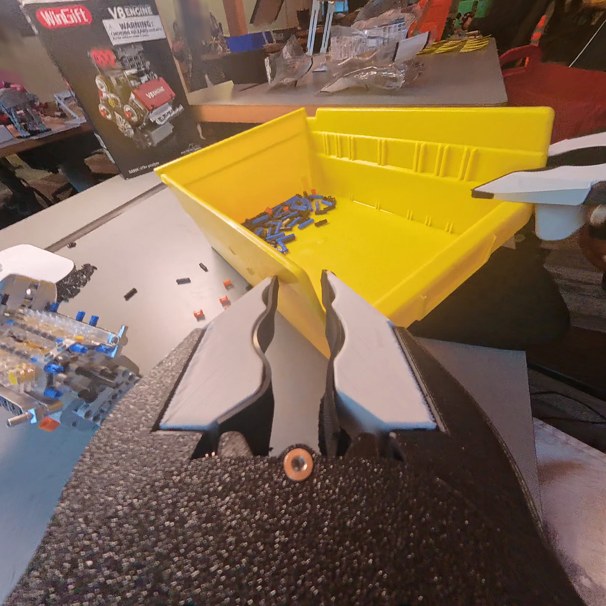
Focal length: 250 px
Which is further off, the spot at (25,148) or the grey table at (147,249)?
The spot at (25,148).
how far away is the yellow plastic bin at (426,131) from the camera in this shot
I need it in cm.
23.1 centimetres.
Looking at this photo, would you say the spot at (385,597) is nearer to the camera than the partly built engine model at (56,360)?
Yes.
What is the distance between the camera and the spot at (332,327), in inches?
4.2 inches.
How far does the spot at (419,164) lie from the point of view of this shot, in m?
0.249 metres.
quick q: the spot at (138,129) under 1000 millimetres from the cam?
Yes.
